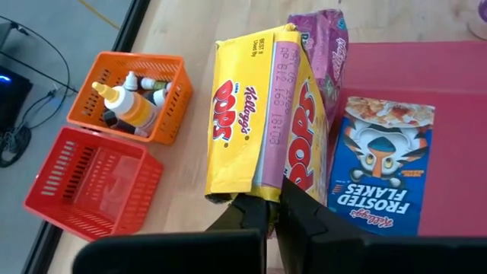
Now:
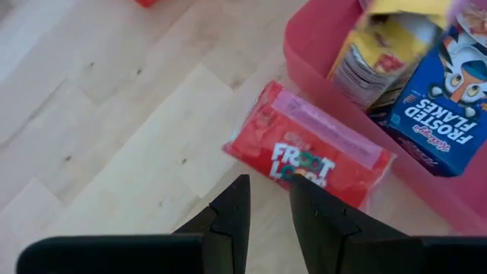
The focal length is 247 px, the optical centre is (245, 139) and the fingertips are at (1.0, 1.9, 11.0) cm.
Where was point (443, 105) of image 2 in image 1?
[369, 184]
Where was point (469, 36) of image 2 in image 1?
[363, 121]
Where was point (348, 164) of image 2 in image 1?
out of view
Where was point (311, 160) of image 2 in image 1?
out of view
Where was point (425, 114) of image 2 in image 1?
[357, 197]
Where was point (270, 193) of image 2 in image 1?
out of view
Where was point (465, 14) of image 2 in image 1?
[352, 106]
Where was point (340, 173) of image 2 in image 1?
out of view
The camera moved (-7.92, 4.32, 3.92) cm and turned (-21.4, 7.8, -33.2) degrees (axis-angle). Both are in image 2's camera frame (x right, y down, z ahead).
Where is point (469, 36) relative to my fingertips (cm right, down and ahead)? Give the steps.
In image 1: (363, 121)
Lens distortion: small
Corrected for the turn = (363, 121) rotated by (21.4, -7.8, 33.2) degrees = (347, 91)
Parallax in x = 347 - 469 = -122 px
Pixels from centre = 347 - 245 = 102 px
Depth = (focal length * move right - pixels from centre * move ahead) / parallax = (247 * (-7.92) - 102 * 3.92) / (-122) = (-1956.24 - 399.84) / (-122) = -2356.08 / (-122) = 19.3 cm
Right of the camera ≈ 17.7 cm
Down from the camera ≈ -8.2 cm
Offset = (right, down, depth) - fingertips = (17.7, -8.2, 19.3) - (1.0, 1.9, 11.0) = (16.7, -10.1, 8.3) cm
Between the fingers? no
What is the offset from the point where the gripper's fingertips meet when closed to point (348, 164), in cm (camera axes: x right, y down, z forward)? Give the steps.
In image 1: out of view, so can't triangulate
Estimated depth ≈ 11.0 cm
Right of the camera = (x - centre x) * depth / focal length = (348 - 245) * 11.0 / 247 = 4.6 cm
Down from the camera = (y - centre y) * depth / focal length = (164 - 139) * 11.0 / 247 = 1.1 cm
Offset = (right, down, depth) - fingertips = (4.6, 1.1, 11.0) - (1.0, 1.9, 11.0) = (3.6, -0.8, 0.0) cm
Between the fingers? maybe
